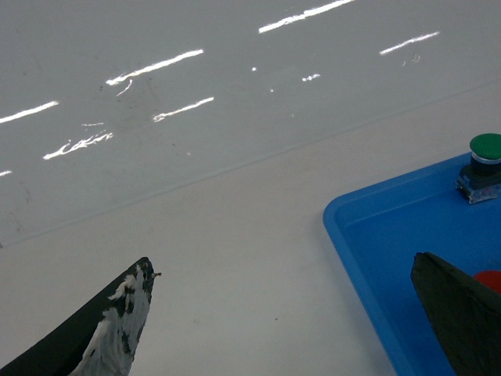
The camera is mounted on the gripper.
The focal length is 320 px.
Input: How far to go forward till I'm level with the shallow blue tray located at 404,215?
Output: 236 millimetres
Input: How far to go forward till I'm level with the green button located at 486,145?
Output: 227 millimetres
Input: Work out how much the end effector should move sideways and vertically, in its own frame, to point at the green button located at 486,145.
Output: 225 millimetres to the right / 47 millimetres down
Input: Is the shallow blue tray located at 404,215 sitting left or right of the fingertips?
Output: right
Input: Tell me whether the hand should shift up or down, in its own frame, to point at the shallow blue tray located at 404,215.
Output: down
